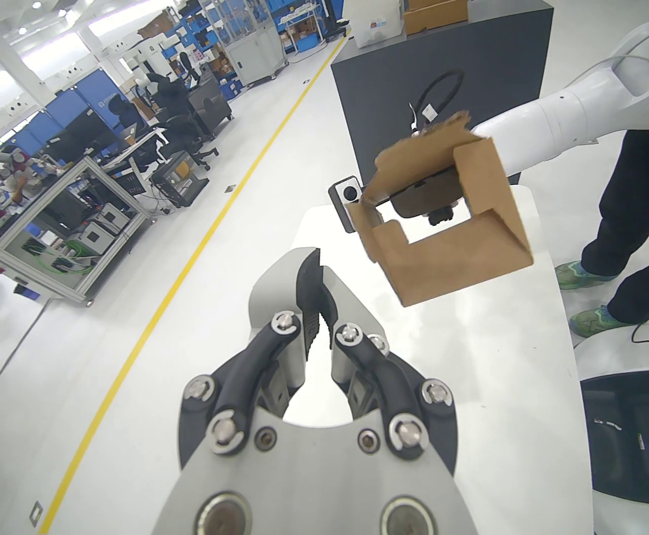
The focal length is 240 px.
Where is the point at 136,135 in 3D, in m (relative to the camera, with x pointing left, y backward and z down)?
(1.903, -2.452, -1.435)

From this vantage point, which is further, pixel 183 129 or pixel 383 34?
pixel 183 129

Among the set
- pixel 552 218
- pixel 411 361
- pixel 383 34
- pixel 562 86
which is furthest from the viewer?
pixel 562 86

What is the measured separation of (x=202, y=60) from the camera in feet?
18.722

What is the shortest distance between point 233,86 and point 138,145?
4.137 metres

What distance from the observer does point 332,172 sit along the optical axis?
2.066 metres

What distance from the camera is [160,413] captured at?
1332 millimetres

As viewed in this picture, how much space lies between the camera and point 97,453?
1.326m

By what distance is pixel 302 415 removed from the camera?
45.1cm

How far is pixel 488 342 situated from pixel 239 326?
4.394 feet

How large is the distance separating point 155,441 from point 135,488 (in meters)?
0.242

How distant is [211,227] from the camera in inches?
88.81

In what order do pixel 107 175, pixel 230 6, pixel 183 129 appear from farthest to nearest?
pixel 230 6, pixel 183 129, pixel 107 175

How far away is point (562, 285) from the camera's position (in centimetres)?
95.8

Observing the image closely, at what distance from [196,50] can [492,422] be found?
8635mm

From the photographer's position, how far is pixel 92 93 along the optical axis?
206.58 inches

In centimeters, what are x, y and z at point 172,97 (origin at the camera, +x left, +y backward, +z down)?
(188.3, -303.5, -227.0)

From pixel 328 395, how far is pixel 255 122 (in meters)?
4.062

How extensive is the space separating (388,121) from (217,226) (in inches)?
68.01

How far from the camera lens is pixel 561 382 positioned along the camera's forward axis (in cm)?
33.2

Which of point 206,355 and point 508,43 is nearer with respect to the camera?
point 508,43

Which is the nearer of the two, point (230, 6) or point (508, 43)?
point (508, 43)

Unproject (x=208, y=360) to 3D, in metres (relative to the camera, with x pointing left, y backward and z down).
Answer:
(0.636, -1.419, 0.540)
